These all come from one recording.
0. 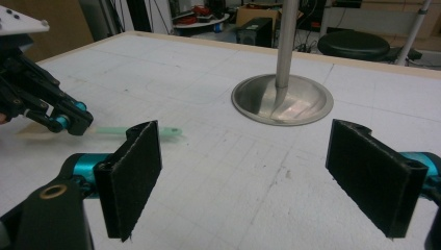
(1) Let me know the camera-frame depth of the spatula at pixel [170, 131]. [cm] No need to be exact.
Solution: 27
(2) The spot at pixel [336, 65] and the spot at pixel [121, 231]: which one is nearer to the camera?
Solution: spot at pixel [121, 231]
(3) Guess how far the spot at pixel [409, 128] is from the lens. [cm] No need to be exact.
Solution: 27
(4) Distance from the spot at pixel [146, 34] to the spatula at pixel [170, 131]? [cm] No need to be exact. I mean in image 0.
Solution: 53
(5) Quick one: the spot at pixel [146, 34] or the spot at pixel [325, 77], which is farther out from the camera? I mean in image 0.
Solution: spot at pixel [146, 34]
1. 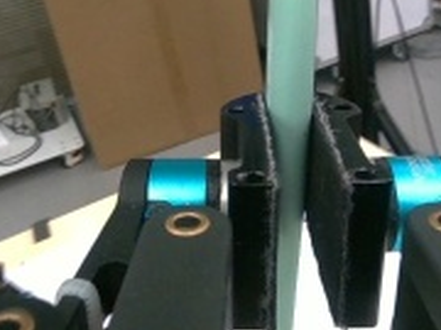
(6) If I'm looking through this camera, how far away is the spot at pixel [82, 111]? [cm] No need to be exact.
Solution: 203
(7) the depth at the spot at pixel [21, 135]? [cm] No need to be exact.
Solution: 227
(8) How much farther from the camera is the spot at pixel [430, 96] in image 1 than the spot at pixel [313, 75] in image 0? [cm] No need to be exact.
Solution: 179
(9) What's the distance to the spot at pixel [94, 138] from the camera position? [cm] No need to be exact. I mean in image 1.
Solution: 208
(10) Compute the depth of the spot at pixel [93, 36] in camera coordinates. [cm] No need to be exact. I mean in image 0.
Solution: 222
